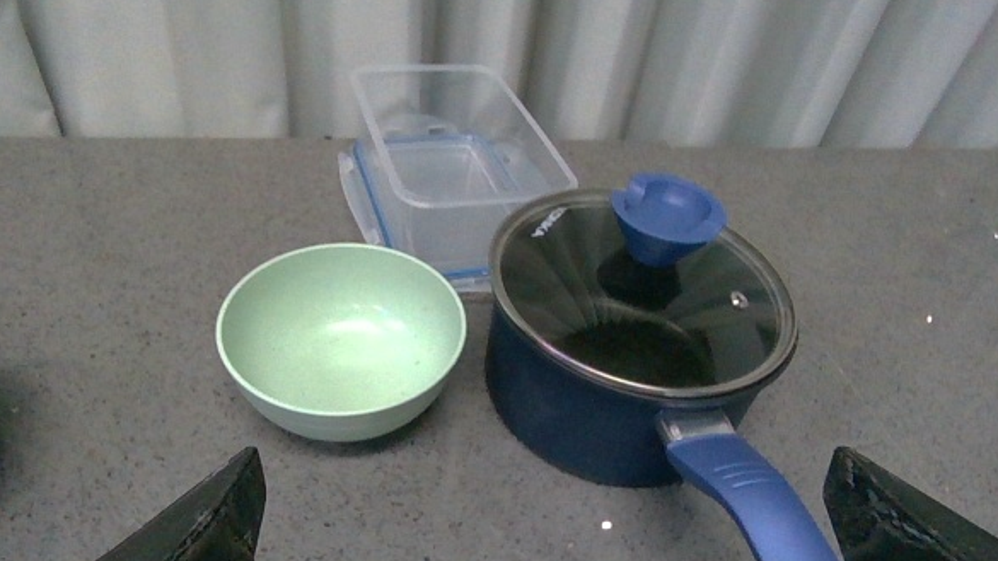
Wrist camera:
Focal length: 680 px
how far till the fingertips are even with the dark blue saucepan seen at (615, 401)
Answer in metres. 0.186
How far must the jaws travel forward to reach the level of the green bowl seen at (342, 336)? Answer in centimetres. 28.3
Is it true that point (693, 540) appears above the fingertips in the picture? no
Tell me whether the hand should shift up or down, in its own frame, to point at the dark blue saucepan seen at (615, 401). down
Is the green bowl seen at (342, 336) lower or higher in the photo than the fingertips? higher
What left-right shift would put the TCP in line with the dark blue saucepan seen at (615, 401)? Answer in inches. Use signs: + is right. +2.3
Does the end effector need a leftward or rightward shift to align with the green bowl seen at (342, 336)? left
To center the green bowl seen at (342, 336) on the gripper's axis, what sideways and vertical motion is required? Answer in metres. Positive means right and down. [-0.093, +0.156]
